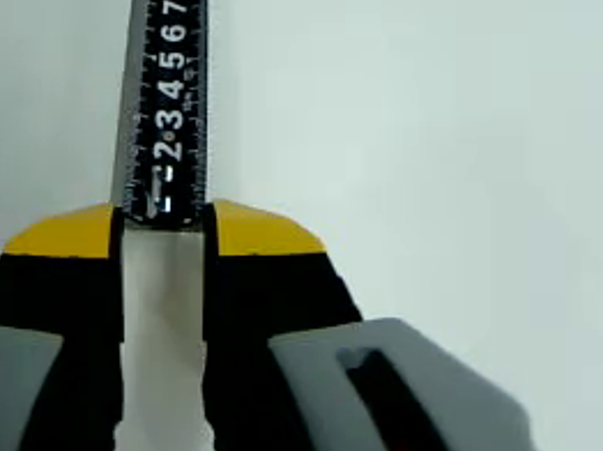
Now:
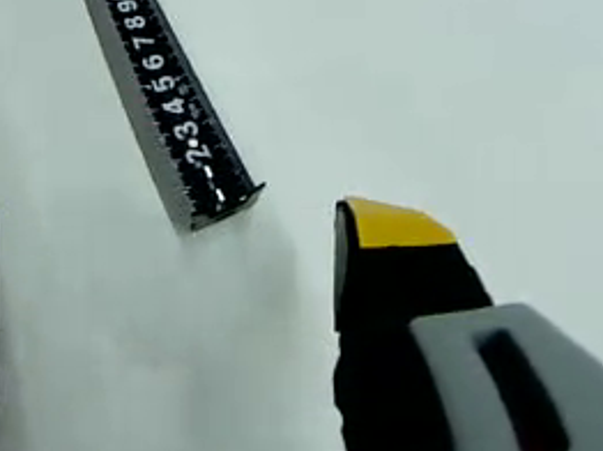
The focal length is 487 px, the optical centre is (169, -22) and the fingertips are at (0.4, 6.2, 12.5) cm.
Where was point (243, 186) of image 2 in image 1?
[194, 205]
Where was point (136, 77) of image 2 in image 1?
[145, 43]
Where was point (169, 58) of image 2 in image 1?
[191, 34]
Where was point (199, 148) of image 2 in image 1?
[172, 145]
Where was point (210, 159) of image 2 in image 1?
[177, 162]
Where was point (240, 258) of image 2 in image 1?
[163, 274]
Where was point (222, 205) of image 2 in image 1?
[160, 215]
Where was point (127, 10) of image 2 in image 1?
out of view
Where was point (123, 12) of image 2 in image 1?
out of view
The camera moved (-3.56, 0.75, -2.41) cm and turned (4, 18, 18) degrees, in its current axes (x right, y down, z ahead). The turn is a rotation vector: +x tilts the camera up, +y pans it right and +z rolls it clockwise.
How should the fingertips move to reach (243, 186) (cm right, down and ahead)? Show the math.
In image 1: (194, 205)
Lens distortion: significant, but it mostly cancels in the depth
Without the rotation = (194, 205) rotated by (-4, -18, -18) degrees = (118, 255)
Disparity in x = 118 − 243 = -125 px
Pixels from centre = 118 − 169 = -51 px
Depth = (focal length × move right − pixels from centre × move ahead) ÷ disparity = (487 × (-3.56) − (-51) × (-2.41)) ÷ (-125) = (-1733.72 − 122.91) ÷ (-125) = -1856.63 ÷ (-125) = 14.9 cm
Right of the camera ≈ 2.5 cm
Down from the camera ≈ 6.8 cm
Offset = (right, down, depth) − fingertips = (2.5, 6.8, 14.9) − (0.4, 6.2, 12.5) = (2.1, 0.6, 2.4) cm
If I closed now, would that point be between the fingertips? no
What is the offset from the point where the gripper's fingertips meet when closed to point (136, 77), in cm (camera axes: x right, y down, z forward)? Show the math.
In image 1: (145, 43)
Lens distortion: small
Without the rotation = (145, 43) rotated by (-4, -18, -18) degrees = (14, 112)
Disparity in x = 14 − 136 = -122 px
Pixels from centre = 14 − 169 = -155 px
Depth = (focal length × move right − pixels from centre × move ahead) ÷ disparity = (487 × (-3.56) − (-155) × (-2.41)) ÷ (-122) = (-1733.72 − 373.55) ÷ (-122) = -2107.27 ÷ (-122) = 17.3 cm
Right of the camera = (x − centre x) × depth ÷ focal length = (136 − 169) × 17.3 ÷ 487 = -1.2 cm
Down from the camera = (y − centre y) × depth ÷ focal length = (77 − (-22)) × 17.3 ÷ 487 = 3.5 cm
Offset = (right, down, depth) − fingertips = (-1.2, 3.5, 17.3) − (0.4, 6.2, 12.5) = (-1.6, -2.7, 4.8) cm
If I closed now, would that point be between the fingertips? no
